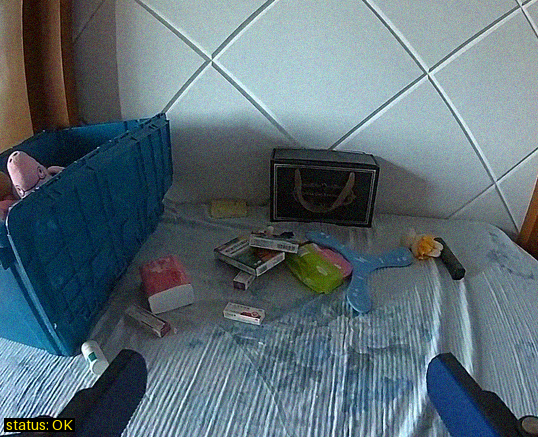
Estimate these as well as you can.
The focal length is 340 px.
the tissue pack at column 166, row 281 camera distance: 60.8 cm
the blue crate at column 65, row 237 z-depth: 42.2 cm
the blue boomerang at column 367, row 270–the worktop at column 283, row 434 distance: 41.5 cm
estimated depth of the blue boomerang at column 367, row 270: 70.7 cm
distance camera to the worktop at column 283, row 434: 38.8 cm
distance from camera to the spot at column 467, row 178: 90.7 cm
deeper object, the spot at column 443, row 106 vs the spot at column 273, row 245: the spot at column 443, row 106
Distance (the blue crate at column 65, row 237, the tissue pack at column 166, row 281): 23.3 cm
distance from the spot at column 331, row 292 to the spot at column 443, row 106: 62.1 cm
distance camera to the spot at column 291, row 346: 53.5 cm
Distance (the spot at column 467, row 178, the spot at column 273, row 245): 66.0 cm
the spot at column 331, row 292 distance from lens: 65.4 cm
